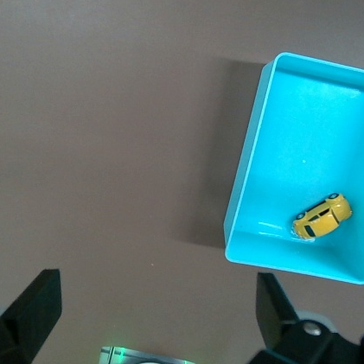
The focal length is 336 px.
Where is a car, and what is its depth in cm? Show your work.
Pixel: (321, 216)
Edges: (296, 234), (348, 203)
Apparent size = sqrt((348 - 296)**2 + (234 - 203)**2) = 61 px
True size ~ 10.4 cm
Distance = focal length * true size / apparent size = 336 * 10.4 / 61 = 57.3 cm
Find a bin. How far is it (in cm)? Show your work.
Pixel: (246, 173)
Edges: (302, 273), (353, 68)
Apparent size = sqrt((353 - 302)**2 + (273 - 68)**2) = 211 px
True size ~ 32.0 cm
Distance = focal length * true size / apparent size = 336 * 32.0 / 211 = 51.0 cm
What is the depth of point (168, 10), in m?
0.537
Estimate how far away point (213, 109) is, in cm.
57.1
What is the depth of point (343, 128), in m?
0.581
